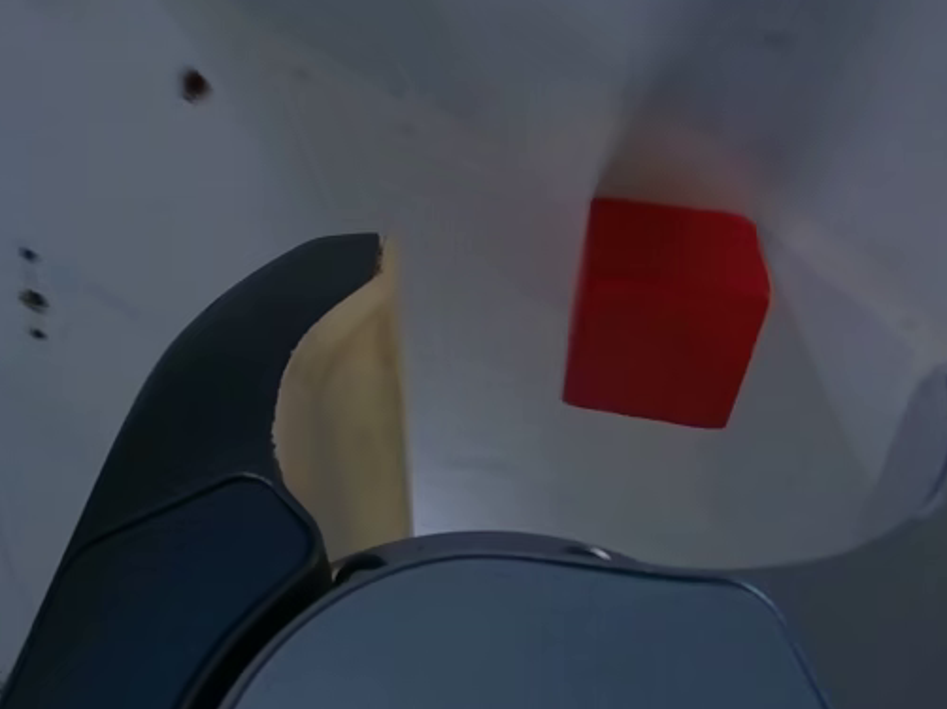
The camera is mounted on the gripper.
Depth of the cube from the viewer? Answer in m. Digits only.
0.162
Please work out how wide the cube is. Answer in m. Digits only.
0.040
